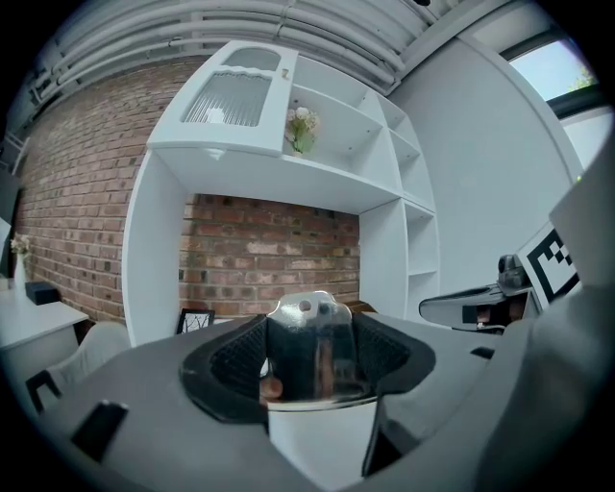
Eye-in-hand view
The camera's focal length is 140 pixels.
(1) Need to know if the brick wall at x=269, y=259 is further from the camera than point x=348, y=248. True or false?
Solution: False.
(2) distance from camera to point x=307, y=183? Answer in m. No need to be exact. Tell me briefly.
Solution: The depth of point x=307, y=183 is 0.39 m.
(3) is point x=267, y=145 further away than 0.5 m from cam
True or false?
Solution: False.
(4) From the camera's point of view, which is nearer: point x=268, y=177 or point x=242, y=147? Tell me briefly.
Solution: Of point x=268, y=177 and point x=242, y=147, the lower depth value goes to point x=242, y=147.
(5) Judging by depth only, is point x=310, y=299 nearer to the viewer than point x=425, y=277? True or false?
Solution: True.
